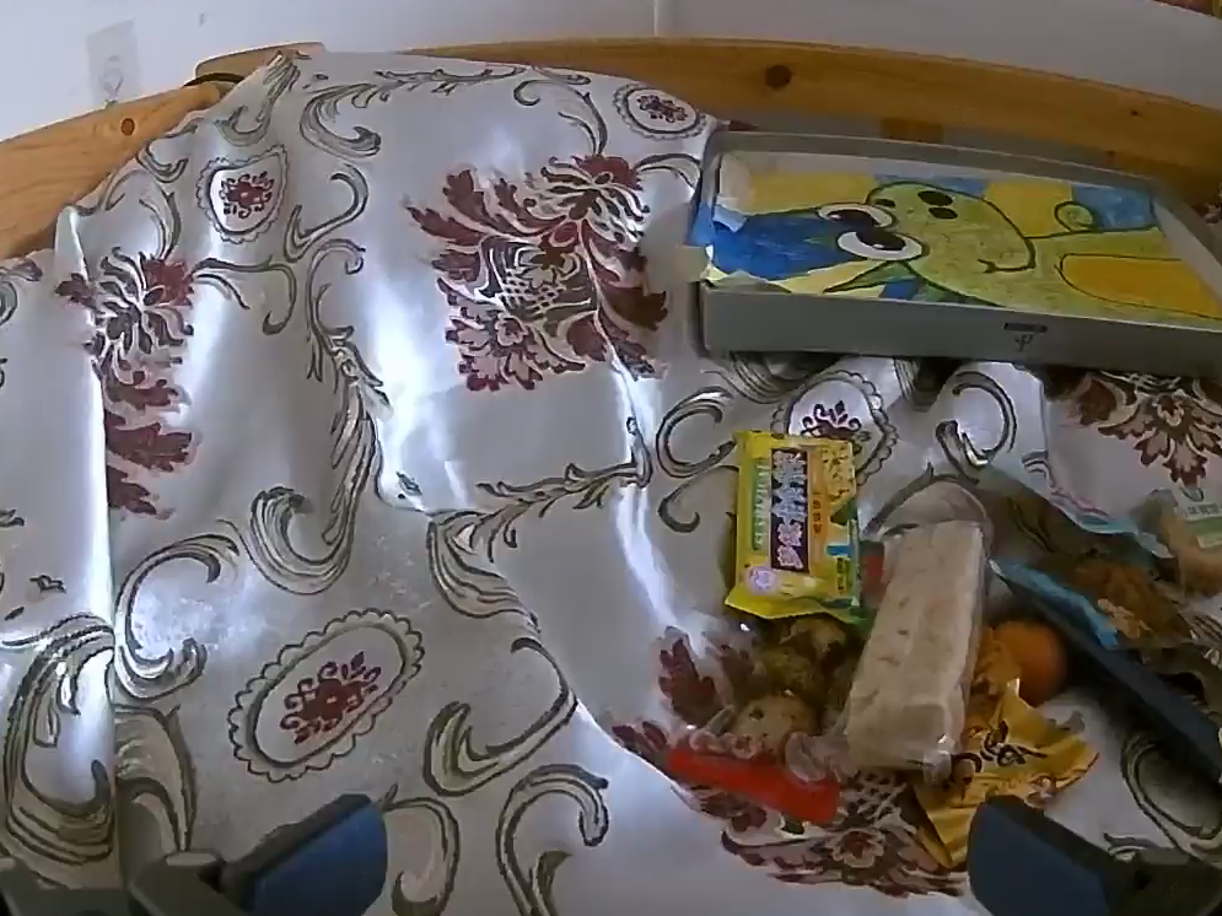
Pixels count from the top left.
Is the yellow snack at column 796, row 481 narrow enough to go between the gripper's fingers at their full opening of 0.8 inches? no
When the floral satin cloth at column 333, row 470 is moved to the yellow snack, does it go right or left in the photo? right
